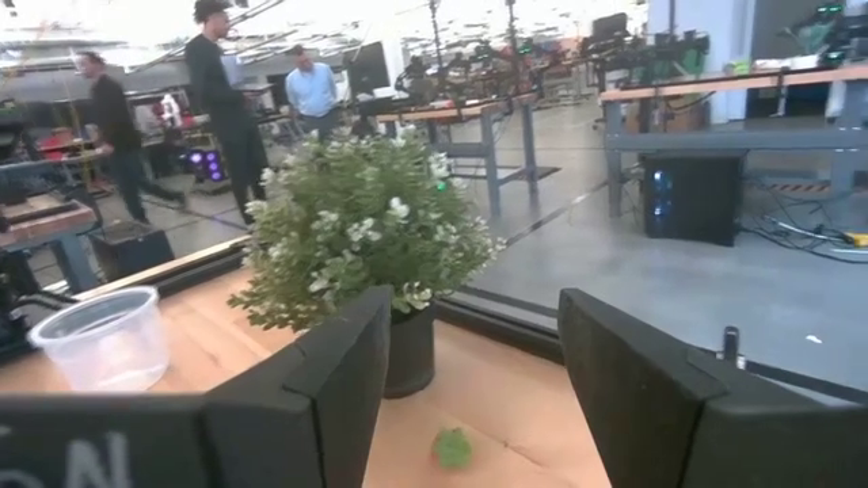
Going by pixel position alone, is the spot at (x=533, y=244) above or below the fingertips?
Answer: above
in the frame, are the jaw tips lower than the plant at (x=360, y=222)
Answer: yes
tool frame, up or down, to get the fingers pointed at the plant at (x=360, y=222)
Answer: down
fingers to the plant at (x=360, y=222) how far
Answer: 20.1 cm
